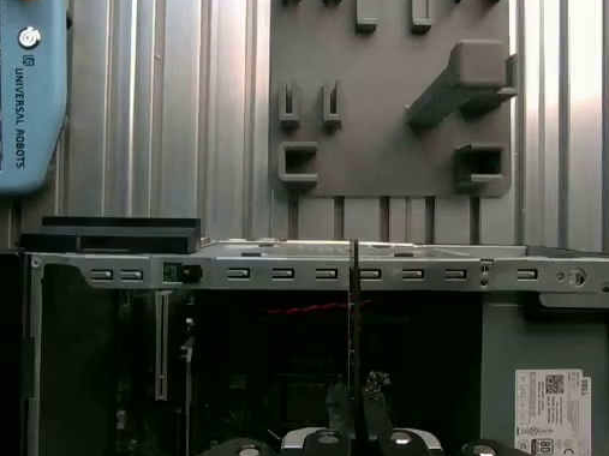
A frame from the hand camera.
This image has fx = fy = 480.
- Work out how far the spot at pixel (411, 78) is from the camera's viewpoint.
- 40.2 cm
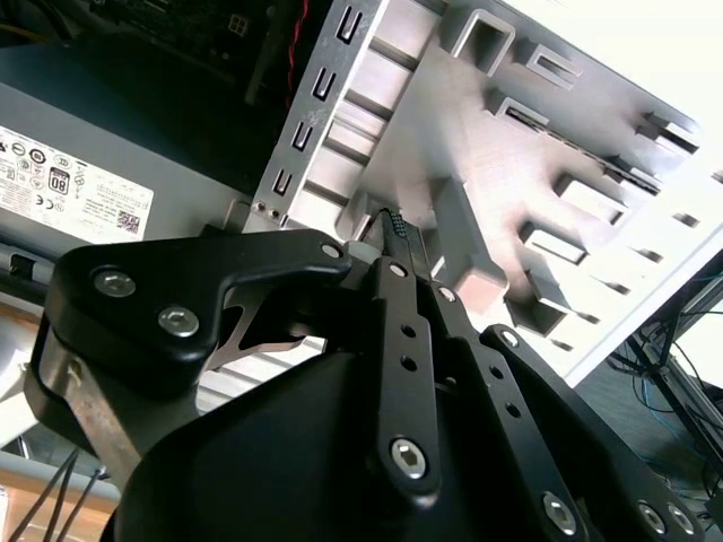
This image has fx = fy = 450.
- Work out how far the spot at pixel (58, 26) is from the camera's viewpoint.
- 29.0 cm
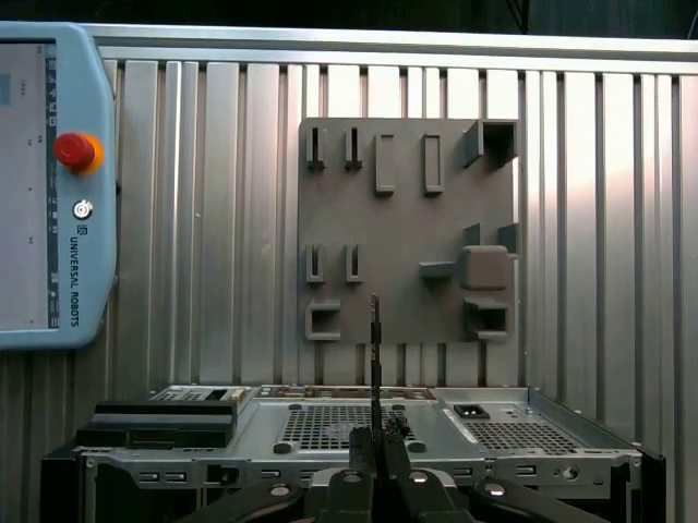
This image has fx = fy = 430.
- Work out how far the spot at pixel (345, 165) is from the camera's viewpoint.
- 41.4 cm
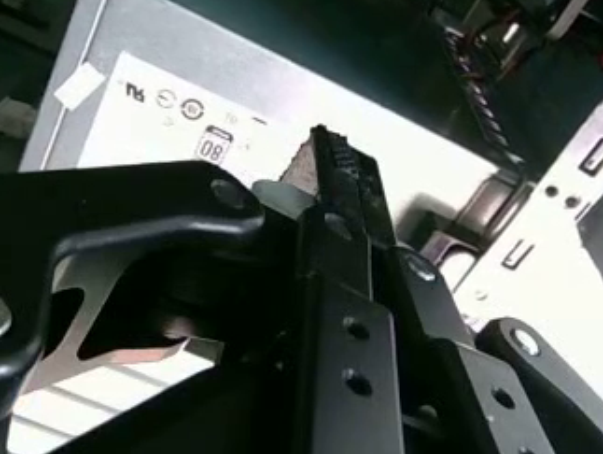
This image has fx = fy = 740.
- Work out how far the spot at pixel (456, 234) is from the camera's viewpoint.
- 23.0 cm
